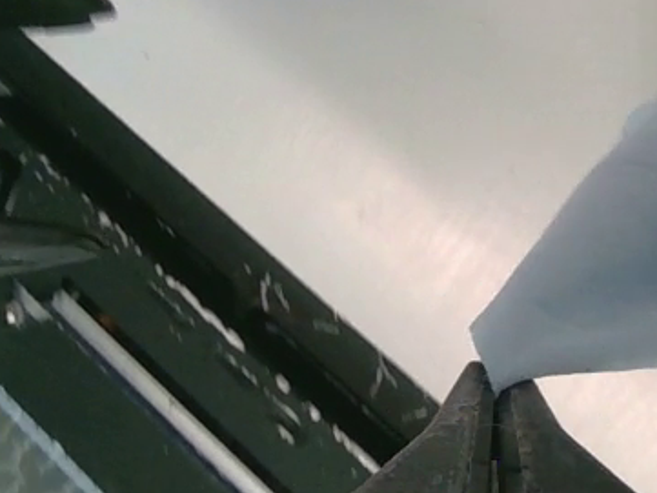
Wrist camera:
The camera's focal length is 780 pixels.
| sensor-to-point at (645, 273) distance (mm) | 154 |
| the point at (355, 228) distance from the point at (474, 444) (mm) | 211 |
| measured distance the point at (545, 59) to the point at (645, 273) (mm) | 122 |
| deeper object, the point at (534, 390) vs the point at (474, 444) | point at (534, 390) |
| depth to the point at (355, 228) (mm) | 306 |
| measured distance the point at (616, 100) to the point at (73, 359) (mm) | 278 |
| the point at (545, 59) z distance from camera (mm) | 255 |
